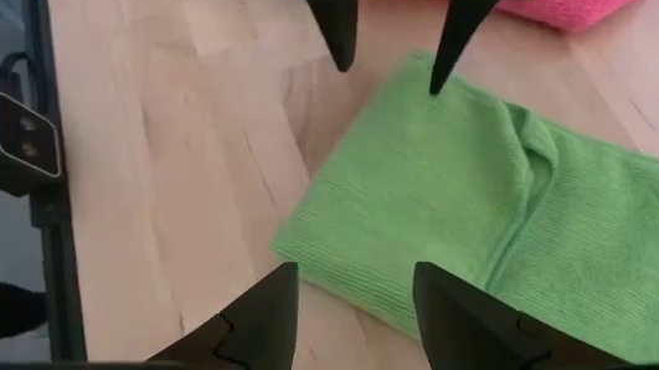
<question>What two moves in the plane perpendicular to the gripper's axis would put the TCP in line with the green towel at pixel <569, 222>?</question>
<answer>4.8 inches right, 1.1 inches down</answer>
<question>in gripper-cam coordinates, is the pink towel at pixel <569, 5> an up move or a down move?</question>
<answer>Up</answer>
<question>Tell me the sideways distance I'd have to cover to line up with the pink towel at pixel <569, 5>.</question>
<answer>5.4 inches right</answer>
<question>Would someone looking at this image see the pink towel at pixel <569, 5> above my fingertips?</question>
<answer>Yes</answer>
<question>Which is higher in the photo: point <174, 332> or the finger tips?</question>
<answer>The finger tips</answer>
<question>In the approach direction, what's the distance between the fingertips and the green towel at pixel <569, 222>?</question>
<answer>~4.1 inches</answer>
